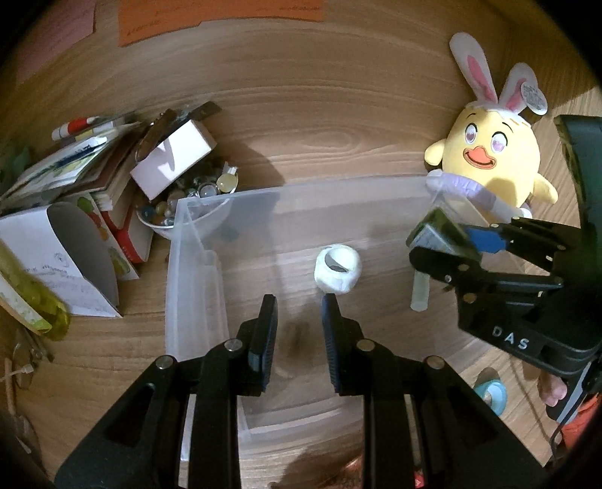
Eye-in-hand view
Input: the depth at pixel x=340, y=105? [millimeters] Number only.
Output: 234
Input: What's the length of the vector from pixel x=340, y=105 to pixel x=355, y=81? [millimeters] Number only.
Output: 36
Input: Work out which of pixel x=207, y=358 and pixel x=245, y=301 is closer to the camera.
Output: pixel x=207, y=358
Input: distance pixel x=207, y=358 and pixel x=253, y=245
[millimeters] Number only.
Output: 141
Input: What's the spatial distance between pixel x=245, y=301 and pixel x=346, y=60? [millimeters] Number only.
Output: 267
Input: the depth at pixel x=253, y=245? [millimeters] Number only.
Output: 204
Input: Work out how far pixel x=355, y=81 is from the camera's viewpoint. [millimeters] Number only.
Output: 213
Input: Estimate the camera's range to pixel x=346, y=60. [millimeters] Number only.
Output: 191
